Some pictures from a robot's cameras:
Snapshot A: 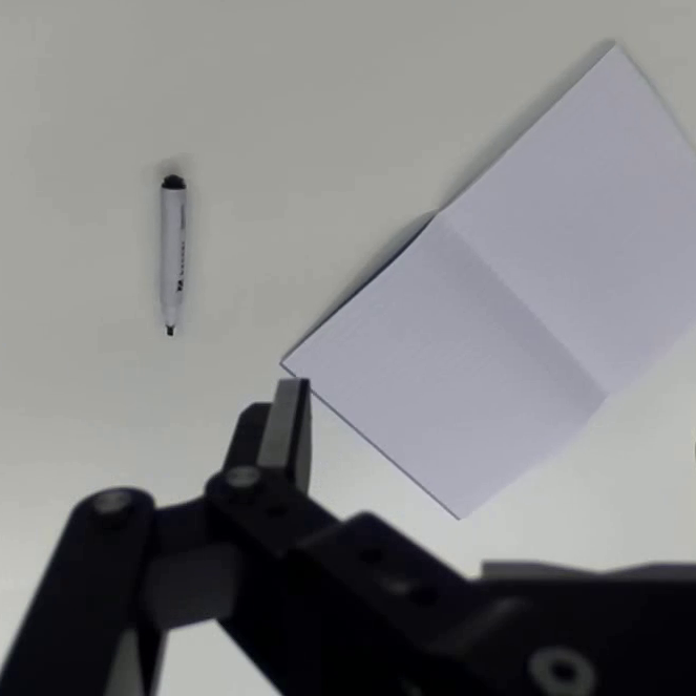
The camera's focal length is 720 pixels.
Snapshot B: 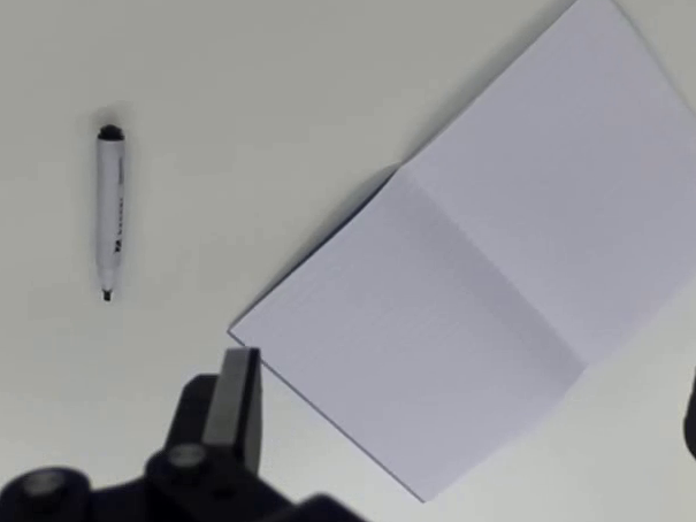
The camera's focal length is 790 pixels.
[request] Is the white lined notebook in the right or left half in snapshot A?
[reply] right
